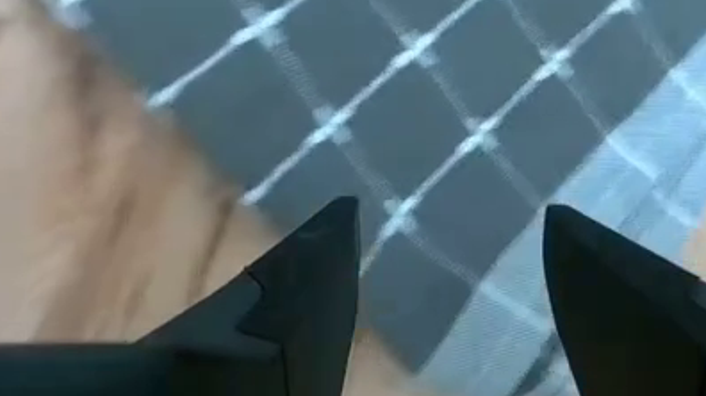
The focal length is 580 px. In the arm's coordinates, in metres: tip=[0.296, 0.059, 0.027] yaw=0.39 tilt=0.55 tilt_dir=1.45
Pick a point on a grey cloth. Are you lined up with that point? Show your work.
Grey cloth: at (462, 6)
Spot straight below the gripper: (390, 213)
Error right in the picture ≈ 0.022 m
Error up in the picture ≈ 0.060 m
Picture right, in the arm's axes = (cos(yaw), sin(yaw)) = (cos(0.39), sin(0.39)) = (0.925, 0.380)
Picture up, in the arm's axes = (-sin(yaw), cos(yaw)) = (-0.380, 0.925)
Move = error right · picture right + error up · picture up = 0.022 · (0.925, 0.380) + 0.060 · (-0.380, 0.925) = (-0.002, 0.064) m
New position = tip + move = (0.296, 0.059) + (-0.002, 0.064) = (0.294, 0.123) m
Distance to move = √((-0.002)² + 0.064²) = 0.064 m
Lined up (within 0.02 m)? 0.064 ≥ 0.02, so no
